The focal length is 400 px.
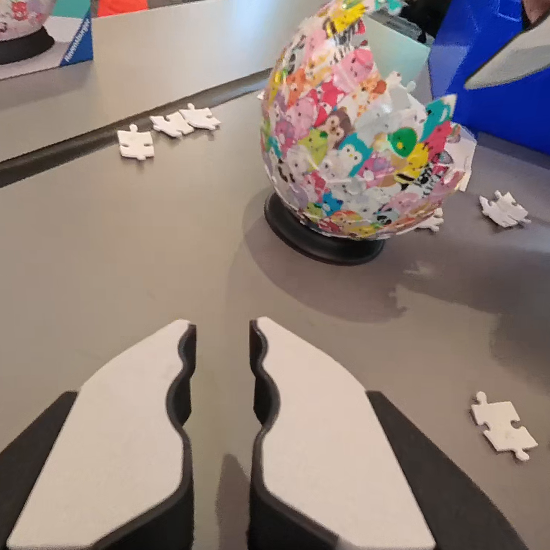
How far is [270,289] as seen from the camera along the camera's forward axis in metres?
0.250

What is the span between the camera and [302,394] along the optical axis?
0.090 m

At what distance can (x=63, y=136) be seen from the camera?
0.299m

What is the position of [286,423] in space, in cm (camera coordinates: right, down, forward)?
(0.2, 3.2, 8.1)

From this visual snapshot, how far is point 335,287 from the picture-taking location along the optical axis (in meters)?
0.267

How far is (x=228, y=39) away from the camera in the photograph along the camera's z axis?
1.662 ft

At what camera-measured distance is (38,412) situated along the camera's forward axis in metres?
0.155

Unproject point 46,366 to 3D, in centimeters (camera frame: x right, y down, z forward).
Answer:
(-10.7, 4.3, 17.2)

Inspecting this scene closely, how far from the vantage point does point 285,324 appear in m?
0.233

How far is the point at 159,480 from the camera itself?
0.065 m

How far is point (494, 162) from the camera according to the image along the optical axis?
46.7cm
